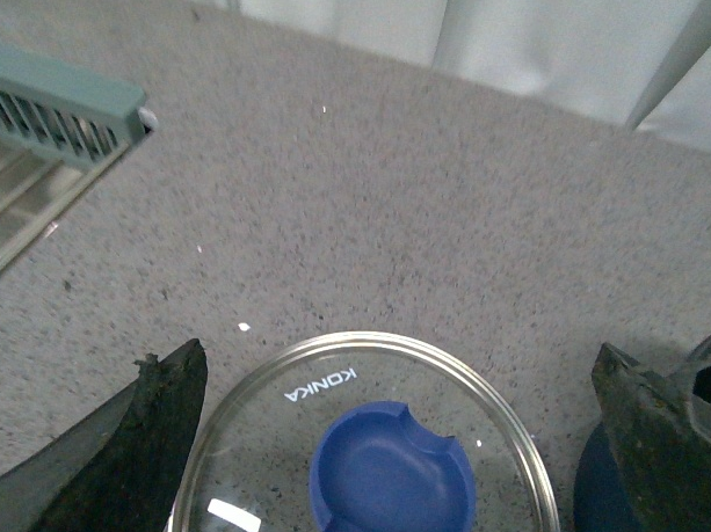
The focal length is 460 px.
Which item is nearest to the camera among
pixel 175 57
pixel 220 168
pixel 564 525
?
pixel 564 525

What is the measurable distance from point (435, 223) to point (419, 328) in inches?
3.39

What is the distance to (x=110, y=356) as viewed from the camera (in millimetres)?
235

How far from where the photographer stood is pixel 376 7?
0.418 meters

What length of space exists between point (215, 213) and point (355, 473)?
0.646 feet

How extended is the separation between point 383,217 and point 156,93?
8.65 inches

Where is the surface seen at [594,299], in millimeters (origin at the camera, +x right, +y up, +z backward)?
(151, -21, -292)

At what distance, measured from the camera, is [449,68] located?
1.461 ft

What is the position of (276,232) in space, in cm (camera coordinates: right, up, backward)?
(-5.0, 2.1, -29.7)

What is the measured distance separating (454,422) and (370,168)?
19.3 cm

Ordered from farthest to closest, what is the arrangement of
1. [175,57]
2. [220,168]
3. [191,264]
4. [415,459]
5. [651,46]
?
[175,57], [651,46], [220,168], [191,264], [415,459]

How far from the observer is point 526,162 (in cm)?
36.9

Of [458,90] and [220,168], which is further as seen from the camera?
[458,90]

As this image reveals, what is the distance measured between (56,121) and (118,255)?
20.2 cm

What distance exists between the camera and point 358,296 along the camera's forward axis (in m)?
0.273

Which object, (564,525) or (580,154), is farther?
(580,154)

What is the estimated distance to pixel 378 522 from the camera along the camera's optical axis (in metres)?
0.157

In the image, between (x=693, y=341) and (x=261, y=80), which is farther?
(x=261, y=80)

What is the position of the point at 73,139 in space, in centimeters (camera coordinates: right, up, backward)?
(-24.7, 11.1, -40.3)

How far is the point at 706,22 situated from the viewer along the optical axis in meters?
0.345

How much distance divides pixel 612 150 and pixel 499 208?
14.2cm

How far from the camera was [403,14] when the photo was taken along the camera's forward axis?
41.5 cm

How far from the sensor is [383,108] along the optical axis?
1.291 feet
